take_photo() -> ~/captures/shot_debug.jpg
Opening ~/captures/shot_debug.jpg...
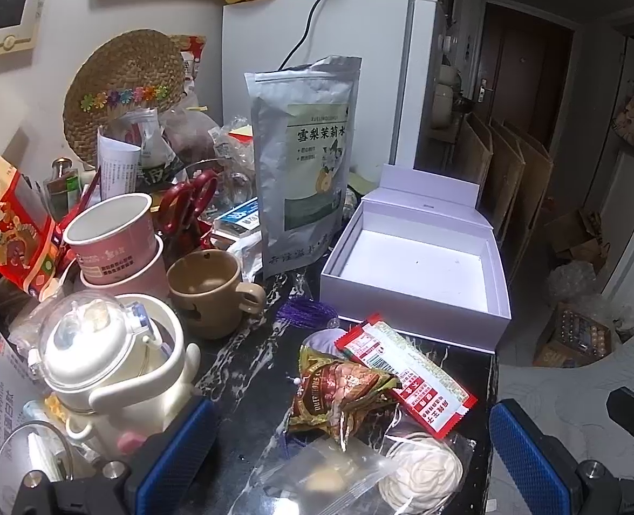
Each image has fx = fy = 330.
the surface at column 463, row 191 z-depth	67.3 cm
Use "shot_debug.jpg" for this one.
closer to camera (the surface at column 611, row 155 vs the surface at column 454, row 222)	The surface at column 454, row 222
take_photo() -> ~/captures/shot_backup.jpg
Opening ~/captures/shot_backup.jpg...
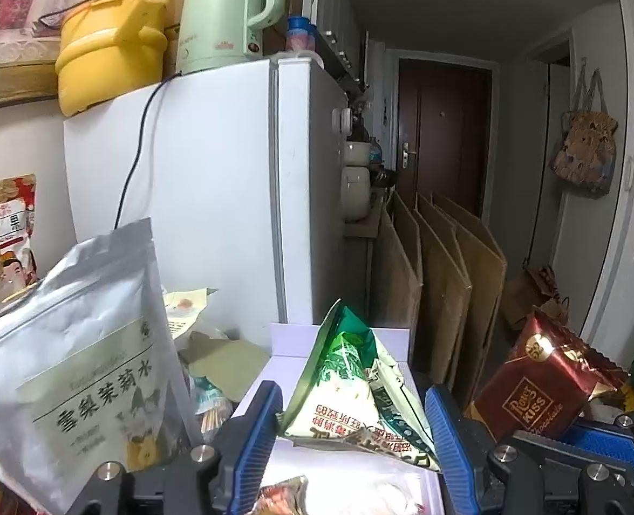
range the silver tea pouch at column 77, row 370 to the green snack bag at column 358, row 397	19.7 cm
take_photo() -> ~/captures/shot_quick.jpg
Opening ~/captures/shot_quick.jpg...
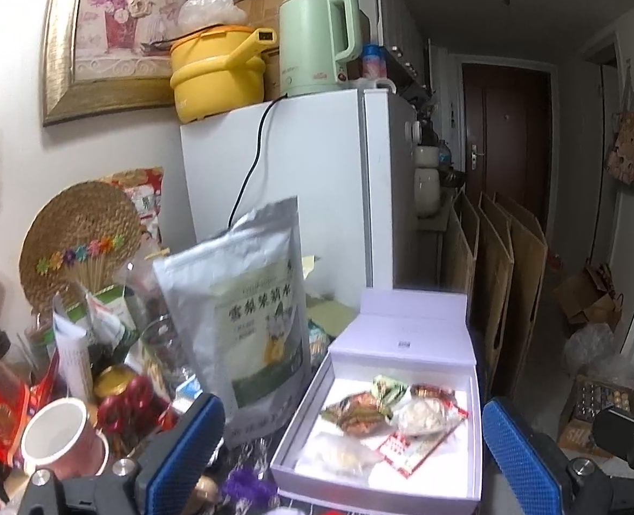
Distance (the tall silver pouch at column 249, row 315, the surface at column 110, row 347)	19.5 cm
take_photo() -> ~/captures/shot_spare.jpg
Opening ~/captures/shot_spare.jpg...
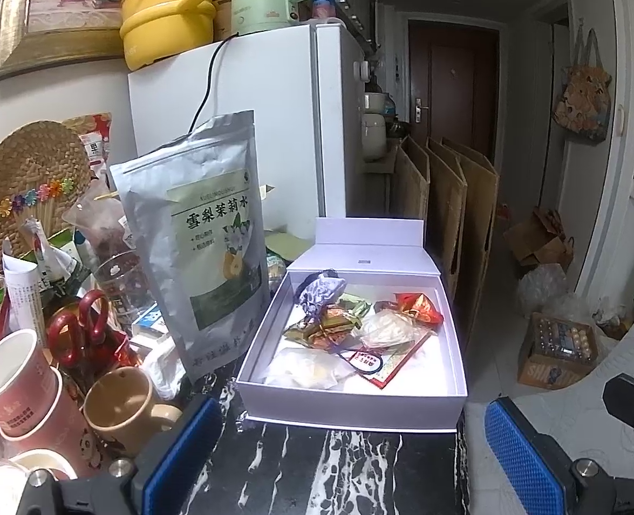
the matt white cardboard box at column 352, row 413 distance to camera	28.8 cm
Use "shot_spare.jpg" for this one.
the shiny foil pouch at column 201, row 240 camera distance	34.2 cm
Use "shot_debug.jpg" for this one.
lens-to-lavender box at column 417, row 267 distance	47.5 cm
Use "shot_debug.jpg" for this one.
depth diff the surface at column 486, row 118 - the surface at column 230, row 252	249.2 cm
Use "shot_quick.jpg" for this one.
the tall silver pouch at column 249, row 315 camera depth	36.6 cm
